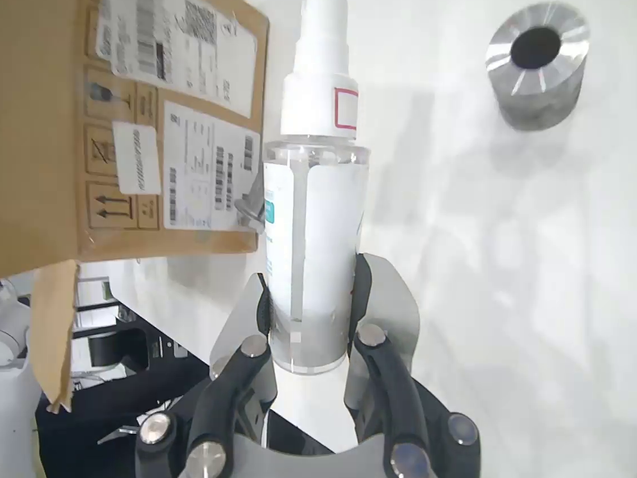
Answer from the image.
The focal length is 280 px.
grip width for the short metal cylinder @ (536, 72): 39mm
